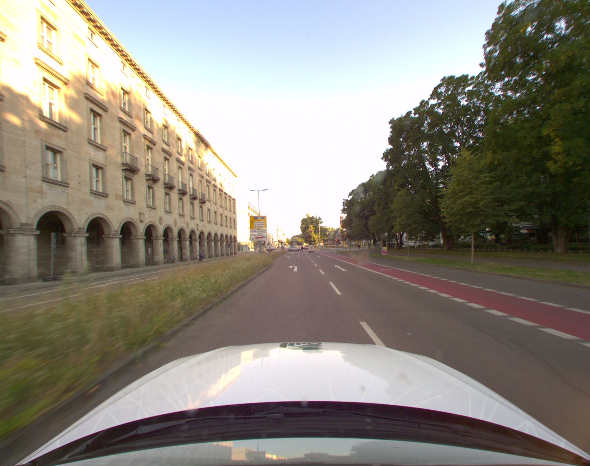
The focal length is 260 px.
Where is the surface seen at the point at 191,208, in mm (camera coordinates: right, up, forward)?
(-15789, 3573, 39737)

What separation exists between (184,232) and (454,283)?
34555mm

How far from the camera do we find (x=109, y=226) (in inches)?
870

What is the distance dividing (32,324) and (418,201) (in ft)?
98.2

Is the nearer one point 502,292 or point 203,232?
point 502,292

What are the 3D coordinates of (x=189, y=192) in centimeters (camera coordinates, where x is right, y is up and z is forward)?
(-1555, 581, 3847)

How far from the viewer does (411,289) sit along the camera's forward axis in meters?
8.55

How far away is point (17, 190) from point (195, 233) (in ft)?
83.2

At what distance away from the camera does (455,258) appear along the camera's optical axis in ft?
73.9

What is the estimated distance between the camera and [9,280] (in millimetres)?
16123

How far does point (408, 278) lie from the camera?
37.5ft

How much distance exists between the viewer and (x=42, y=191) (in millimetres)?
16372

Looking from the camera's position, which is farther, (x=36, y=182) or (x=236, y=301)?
(x=36, y=182)

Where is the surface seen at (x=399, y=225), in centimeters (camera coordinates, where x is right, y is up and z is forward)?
(1092, 73, 2678)

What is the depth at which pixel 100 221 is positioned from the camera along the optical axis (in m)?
25.5

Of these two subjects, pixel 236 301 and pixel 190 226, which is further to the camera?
pixel 190 226

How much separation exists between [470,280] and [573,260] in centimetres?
943

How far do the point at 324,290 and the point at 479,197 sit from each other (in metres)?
12.2

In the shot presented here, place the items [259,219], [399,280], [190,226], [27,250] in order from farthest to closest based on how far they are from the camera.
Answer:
[190,226] > [259,219] > [27,250] > [399,280]

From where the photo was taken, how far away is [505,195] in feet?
52.0

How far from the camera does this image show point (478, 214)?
1577 centimetres

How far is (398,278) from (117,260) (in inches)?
911

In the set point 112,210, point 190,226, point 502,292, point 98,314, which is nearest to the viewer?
point 98,314
